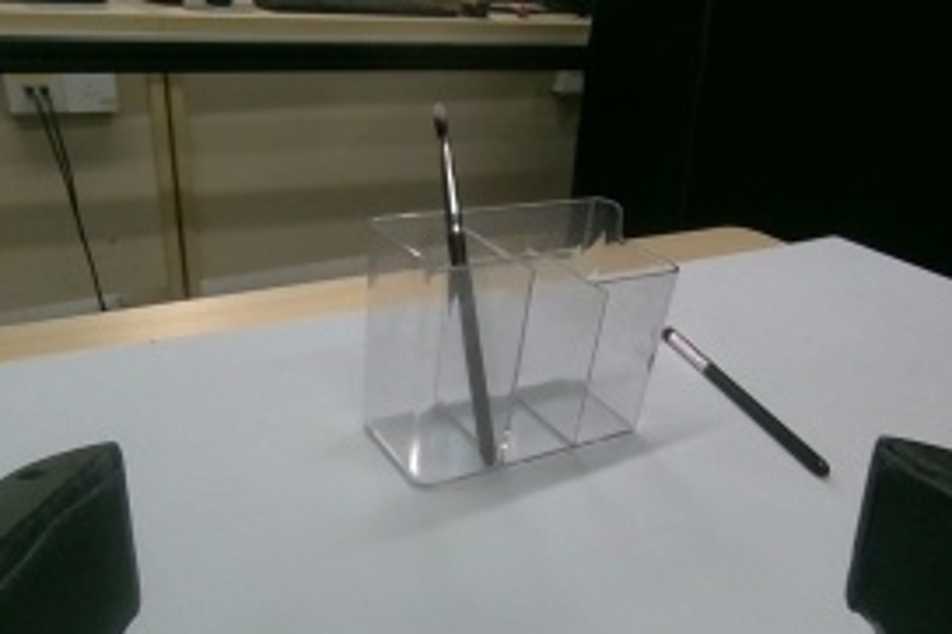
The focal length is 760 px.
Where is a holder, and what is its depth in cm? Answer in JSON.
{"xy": [572, 288], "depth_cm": 30.5}
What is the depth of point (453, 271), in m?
0.273
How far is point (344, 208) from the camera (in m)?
1.664
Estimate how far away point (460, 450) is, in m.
0.322
